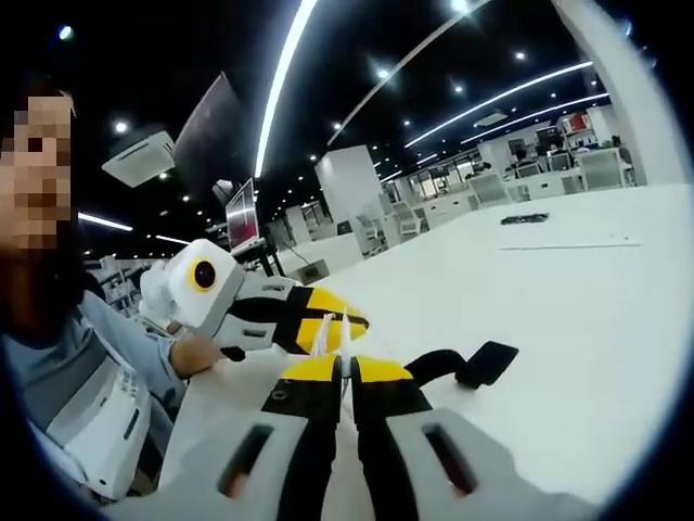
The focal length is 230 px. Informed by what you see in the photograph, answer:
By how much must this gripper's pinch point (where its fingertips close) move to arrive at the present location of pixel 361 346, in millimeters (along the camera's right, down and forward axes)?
(7, 50, 135)

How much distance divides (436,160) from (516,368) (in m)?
6.52

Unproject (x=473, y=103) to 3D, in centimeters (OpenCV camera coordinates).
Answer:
(285.4, -352.4, 366.9)

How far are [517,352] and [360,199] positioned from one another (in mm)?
5295

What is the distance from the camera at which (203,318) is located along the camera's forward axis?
0.15 m

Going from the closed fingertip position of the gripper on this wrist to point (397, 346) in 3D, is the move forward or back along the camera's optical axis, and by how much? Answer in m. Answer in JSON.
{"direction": "forward", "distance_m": 0.109}

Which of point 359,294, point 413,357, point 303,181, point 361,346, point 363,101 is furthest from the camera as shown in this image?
point 303,181

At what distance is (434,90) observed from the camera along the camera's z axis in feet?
10.89

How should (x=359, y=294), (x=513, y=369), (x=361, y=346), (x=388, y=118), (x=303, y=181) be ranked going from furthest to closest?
(x=303, y=181) > (x=388, y=118) > (x=359, y=294) > (x=361, y=346) > (x=513, y=369)

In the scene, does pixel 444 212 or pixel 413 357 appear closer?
pixel 413 357

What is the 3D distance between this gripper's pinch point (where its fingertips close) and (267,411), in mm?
74

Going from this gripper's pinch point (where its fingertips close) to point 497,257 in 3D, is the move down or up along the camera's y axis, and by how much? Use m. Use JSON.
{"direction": "up", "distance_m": 0.059}

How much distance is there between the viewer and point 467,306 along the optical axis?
0.830 feet

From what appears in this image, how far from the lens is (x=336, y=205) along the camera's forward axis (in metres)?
5.47

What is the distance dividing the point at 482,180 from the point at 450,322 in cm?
244.0

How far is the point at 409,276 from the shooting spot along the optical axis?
449 millimetres

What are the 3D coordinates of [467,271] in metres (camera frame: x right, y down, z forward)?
(0.208, 0.021, 0.353)

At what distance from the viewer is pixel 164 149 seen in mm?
2382

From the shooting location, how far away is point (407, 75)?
286.6 centimetres

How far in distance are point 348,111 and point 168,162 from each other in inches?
137.21

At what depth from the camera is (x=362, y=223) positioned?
504.3cm

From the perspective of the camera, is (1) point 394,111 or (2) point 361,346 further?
(1) point 394,111

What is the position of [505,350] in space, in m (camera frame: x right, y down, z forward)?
(0.139, 0.079, 0.153)

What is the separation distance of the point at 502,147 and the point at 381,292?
251.66 inches

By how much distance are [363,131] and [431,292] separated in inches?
211.09

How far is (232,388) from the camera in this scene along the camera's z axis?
24.4 cm

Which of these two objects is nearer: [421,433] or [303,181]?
[421,433]
